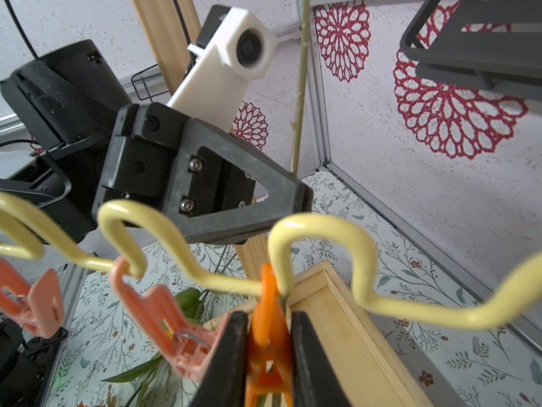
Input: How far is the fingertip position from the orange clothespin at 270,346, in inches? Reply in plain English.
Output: The orange clothespin at 270,346 sits 0.8 inches from the gripper's fingertips.
